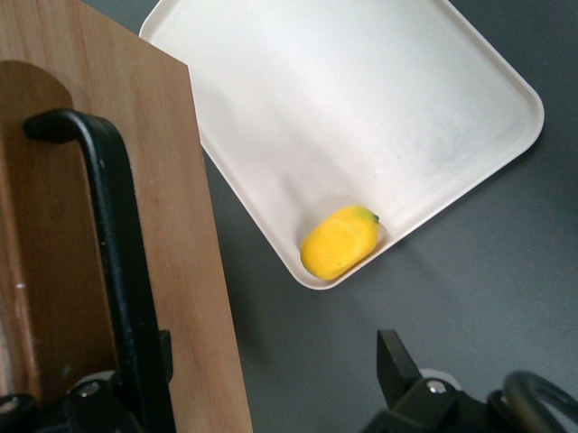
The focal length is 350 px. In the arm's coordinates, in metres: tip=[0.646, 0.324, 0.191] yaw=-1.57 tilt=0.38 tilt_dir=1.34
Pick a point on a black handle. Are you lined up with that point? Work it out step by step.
Black handle: pixel (139, 354)
Spot straight below the gripper: (351, 266)
Error right in the image ≈ -0.016 m
Error up in the image ≈ 0.015 m, after correcting for the viewing angle (in raw pixels, the point is below the landing spot)
Image right, in the arm's axes = (cos(yaw), sin(yaw)) = (cos(-1.57), sin(-1.57)) = (0.001, -1.000)
Image up, in the arm's axes = (-sin(yaw), cos(yaw)) = (1.000, 0.001)
Move = error right × image right + error up × image up = -0.016 × (0.001, -1.000) + 0.015 × (1.000, 0.001) = (0.015, 0.016) m
Goal = tip + move = (0.646, 0.324) + (0.015, 0.016) = (0.661, 0.340) m
Distance to move = √(0.015² + 0.016²) = 0.022 m
Lined up (within 0.02 m)? 0.022 ≥ 0.02, so no
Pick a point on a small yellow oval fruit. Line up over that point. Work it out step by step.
Small yellow oval fruit: pixel (346, 236)
Spot straight below the gripper: (351, 266)
Error right in the image ≈ -0.002 m
Error up in the image ≈ 0.028 m
Image right, in the arm's axes = (cos(yaw), sin(yaw)) = (cos(-1.57), sin(-1.57)) = (0.001, -1.000)
Image up, in the arm's axes = (-sin(yaw), cos(yaw)) = (1.000, 0.001)
Move = error right × image right + error up × image up = -0.002 × (0.001, -1.000) + 0.028 × (1.000, 0.001) = (0.028, 0.002) m
Goal = tip + move = (0.646, 0.324) + (0.028, 0.002) = (0.674, 0.326) m
Distance to move = √(0.028² + 0.002²) = 0.028 m
Lined up before moving (within 0.02 m)? 0.028 ≥ 0.02, so no
